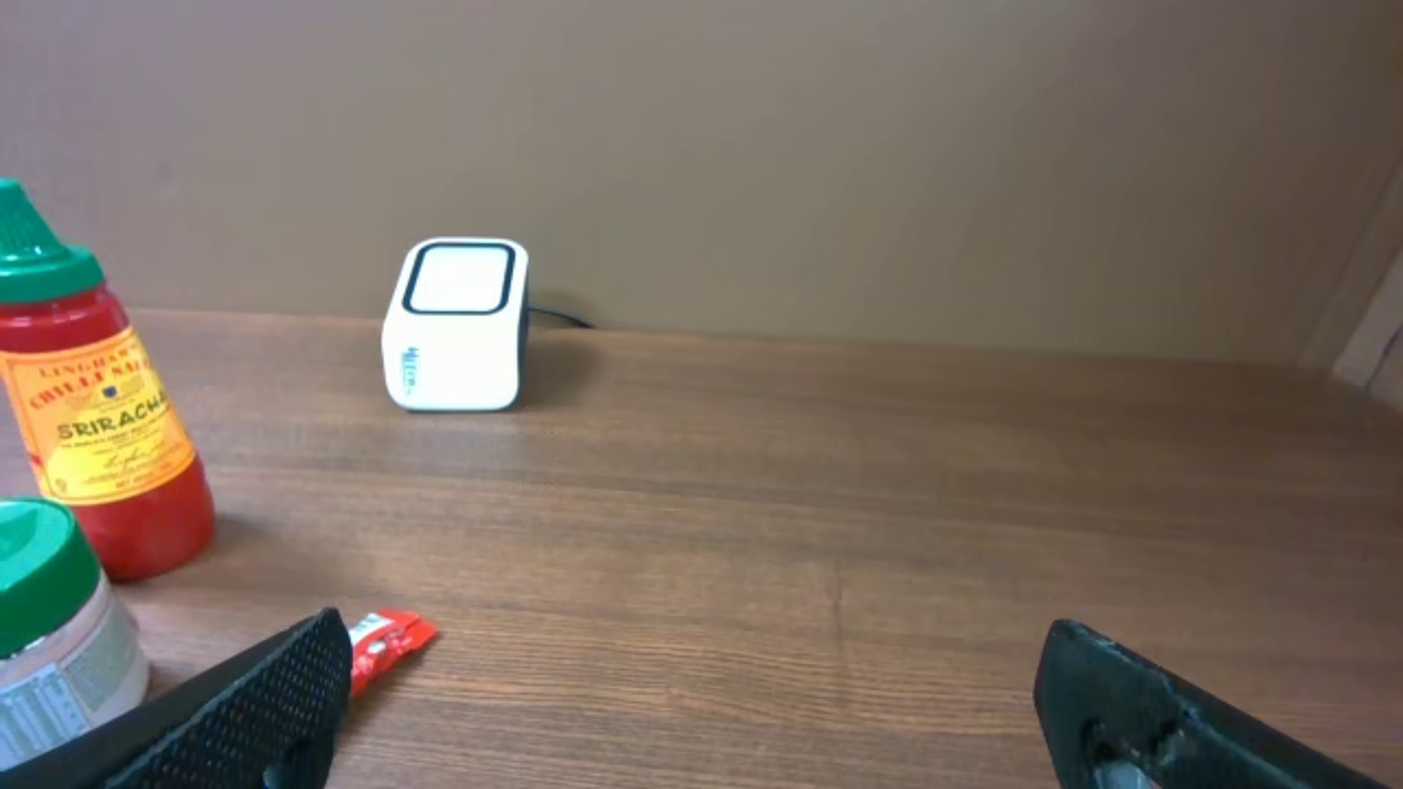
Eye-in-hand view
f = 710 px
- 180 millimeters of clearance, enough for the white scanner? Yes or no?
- yes
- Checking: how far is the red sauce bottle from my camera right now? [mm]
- roughly 310 millimeters
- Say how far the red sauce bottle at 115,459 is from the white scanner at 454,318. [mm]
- roughly 207 millimeters
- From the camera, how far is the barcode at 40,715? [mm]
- roughly 237 millimeters
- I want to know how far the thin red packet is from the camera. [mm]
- roughly 305 millimeters
